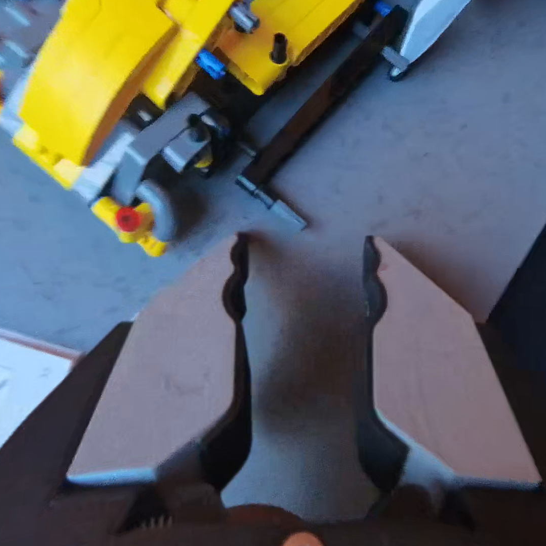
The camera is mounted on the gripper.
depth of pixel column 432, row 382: 76 millimeters.
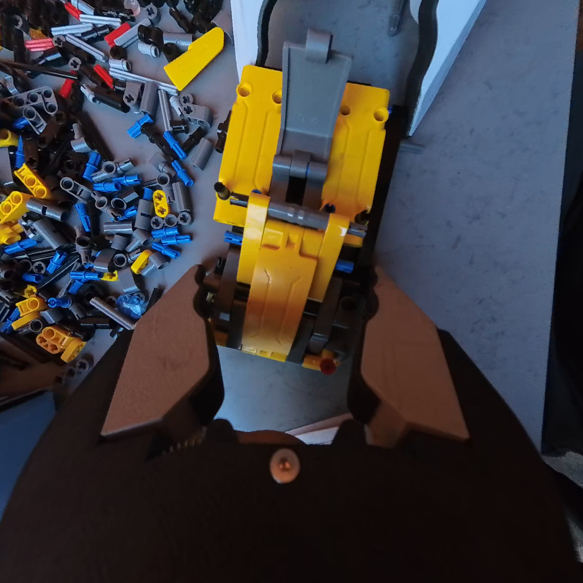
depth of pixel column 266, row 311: 113 millimeters.
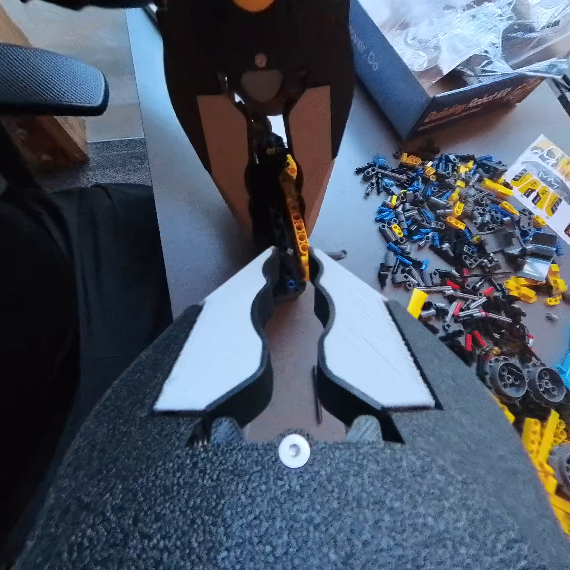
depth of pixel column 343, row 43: 131 millimeters.
